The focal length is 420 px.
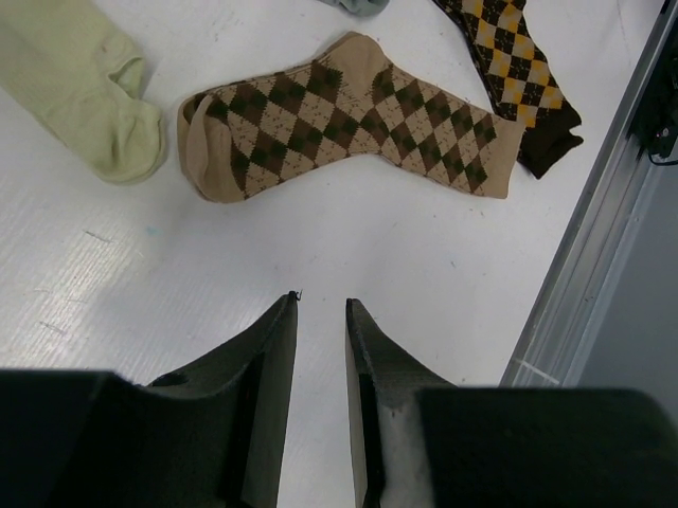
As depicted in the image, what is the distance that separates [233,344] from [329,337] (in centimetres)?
24.9

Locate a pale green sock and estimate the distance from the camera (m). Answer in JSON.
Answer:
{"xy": [79, 90], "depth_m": 0.250}

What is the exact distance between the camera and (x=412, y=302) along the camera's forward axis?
1.224 feet

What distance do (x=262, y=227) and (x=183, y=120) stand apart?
9.2cm

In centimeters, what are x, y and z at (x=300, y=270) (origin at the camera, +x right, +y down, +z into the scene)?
(-2.9, 1.1, 32.9)

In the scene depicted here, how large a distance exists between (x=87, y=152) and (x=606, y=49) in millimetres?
530

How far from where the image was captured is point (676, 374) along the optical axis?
1.683 ft

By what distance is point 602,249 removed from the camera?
1.539 feet

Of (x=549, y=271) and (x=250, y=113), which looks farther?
(x=549, y=271)

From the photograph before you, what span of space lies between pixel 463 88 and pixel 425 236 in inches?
5.70

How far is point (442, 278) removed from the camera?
0.385m

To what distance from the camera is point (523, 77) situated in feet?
1.312

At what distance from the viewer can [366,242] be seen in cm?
35.2

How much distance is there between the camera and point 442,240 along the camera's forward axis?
1.257 feet

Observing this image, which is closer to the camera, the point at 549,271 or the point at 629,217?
the point at 549,271

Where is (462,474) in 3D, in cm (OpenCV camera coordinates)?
(0.9, 1.6, 3.0)

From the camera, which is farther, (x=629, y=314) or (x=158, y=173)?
(x=629, y=314)

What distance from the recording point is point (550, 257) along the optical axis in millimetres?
440
